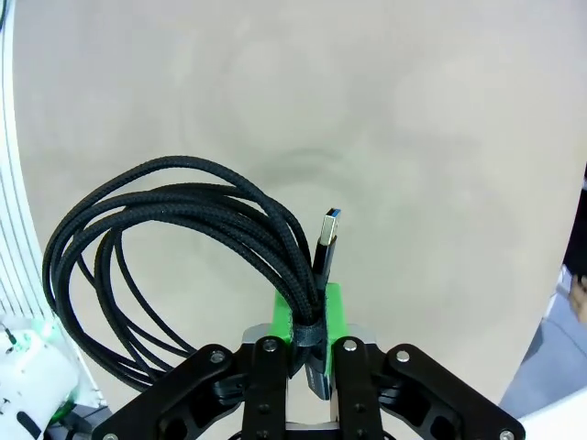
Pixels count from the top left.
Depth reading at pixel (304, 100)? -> 23.3 cm
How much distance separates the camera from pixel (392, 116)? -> 24.1 cm
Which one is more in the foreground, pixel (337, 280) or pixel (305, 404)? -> pixel (337, 280)
